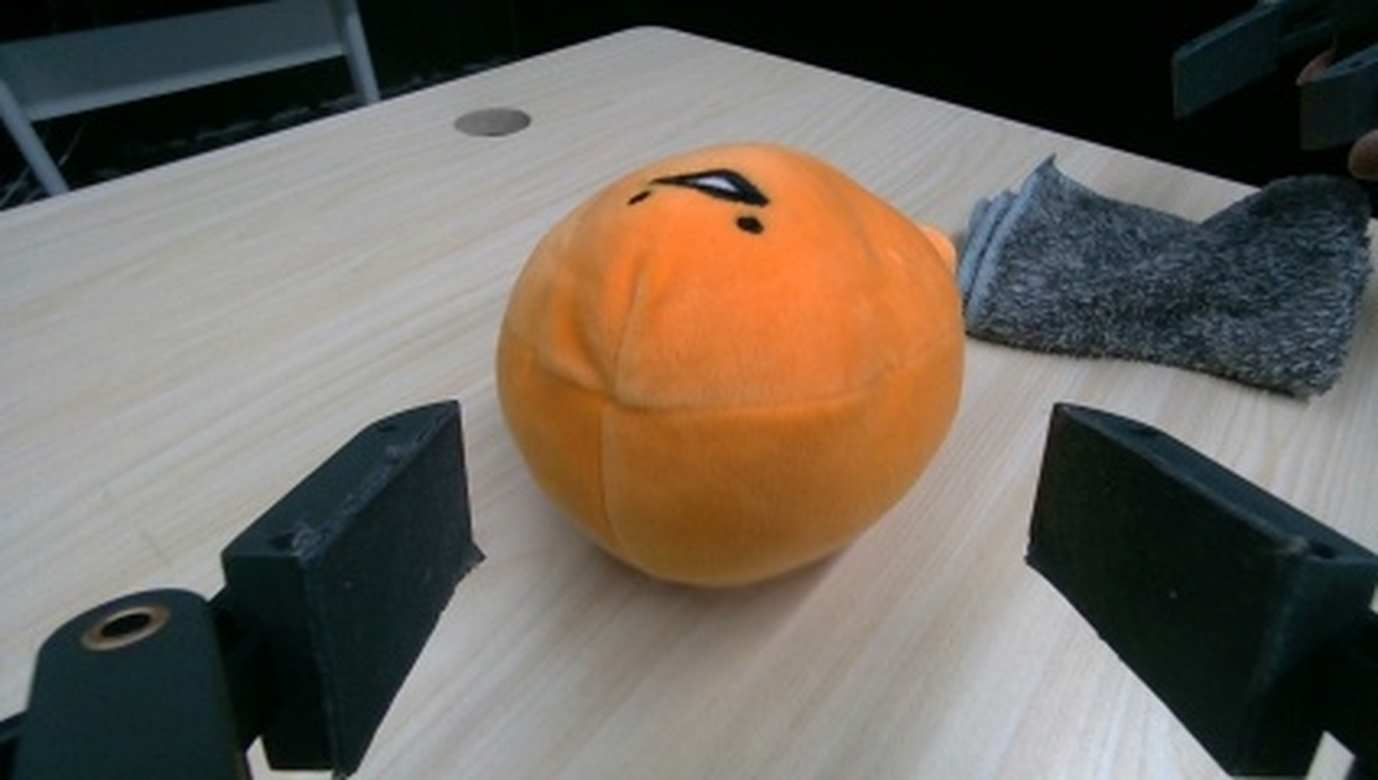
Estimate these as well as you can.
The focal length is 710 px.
The span of the orange plush from edge to edge is 104mm.
